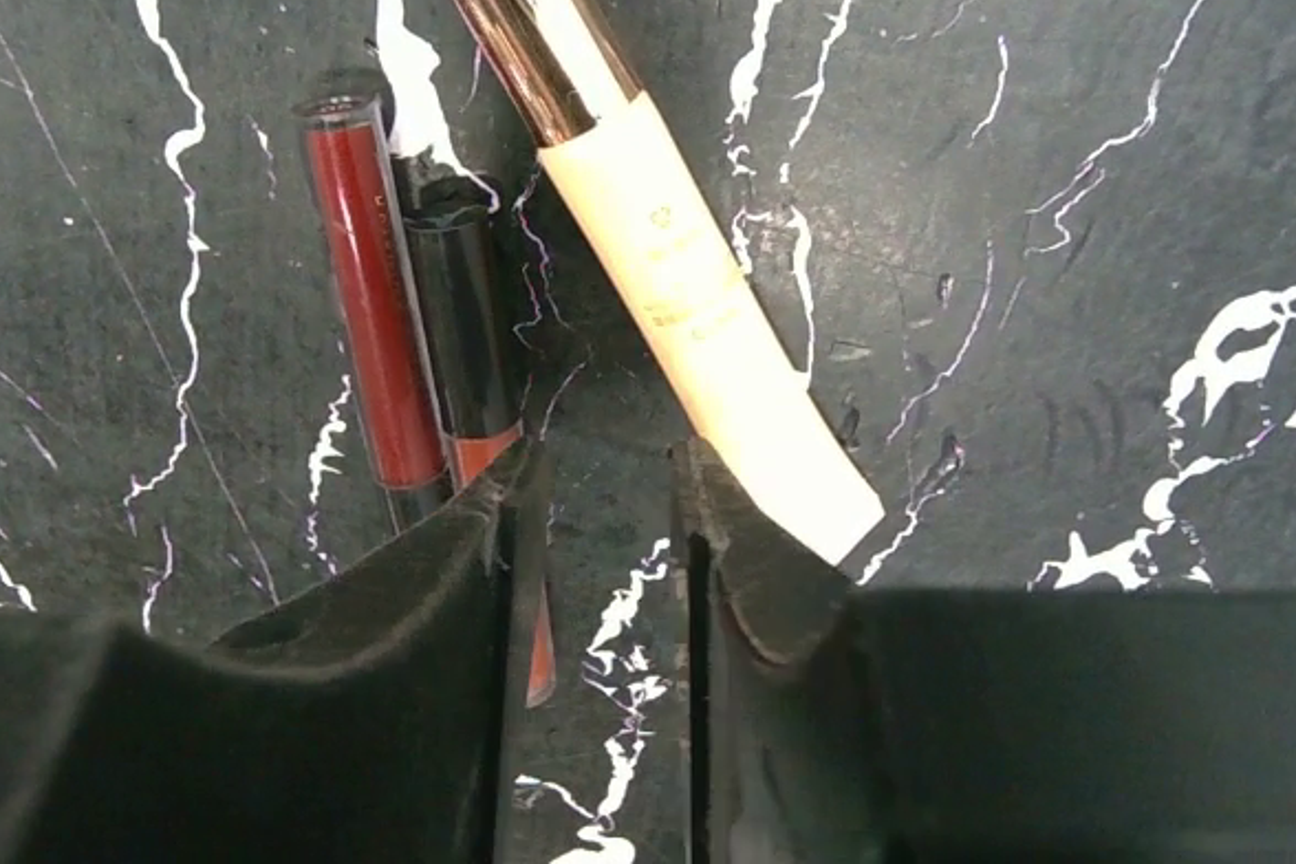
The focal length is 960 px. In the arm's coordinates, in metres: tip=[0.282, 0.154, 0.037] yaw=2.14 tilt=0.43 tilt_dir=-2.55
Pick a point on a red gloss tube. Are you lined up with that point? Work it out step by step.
Red gloss tube: at (344, 126)
Going straight down, the gripper lands at: (609, 379)
Error right in the image ≈ -0.038 m
Error up in the image ≈ 0.048 m
Image right, in the arm's axes = (cos(yaw), sin(yaw)) = (cos(2.14), sin(2.14)) = (-0.539, 0.842)
Image up, in the arm's axes = (-sin(yaw), cos(yaw)) = (-0.842, -0.539)
Move = error right × image right + error up × image up = -0.038 × (-0.539, 0.842) + 0.048 × (-0.842, -0.539) = (-0.020, -0.058) m
New position = tip + move = (0.282, 0.154) + (-0.020, -0.058) = (0.262, 0.096) m
Distance to move = √((-0.020)² + (-0.058)²) = 0.061 m
Lined up (within 0.02 m)? 0.061 ≥ 0.02, so no
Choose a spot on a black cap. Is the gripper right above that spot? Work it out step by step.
Black cap: at (474, 355)
Going straight down, the gripper lands at: (609, 379)
Error right in the image ≈ -0.022 m
Error up in the image ≈ 0.010 m
Image right, in the arm's axes = (cos(yaw), sin(yaw)) = (cos(2.14), sin(2.14)) = (-0.539, 0.842)
Image up, in the arm's axes = (-sin(yaw), cos(yaw)) = (-0.842, -0.539)
Move = error right × image right + error up × image up = -0.022 × (-0.539, 0.842) + 0.010 × (-0.842, -0.539) = (0.003, -0.024) m
New position = tip + move = (0.282, 0.154) + (0.003, -0.024) = (0.285, 0.130) m
Distance to move = √(0.003² + (-0.024)²) = 0.024 m
Lined up (within 0.02 m)? 0.024 ≥ 0.02, so no
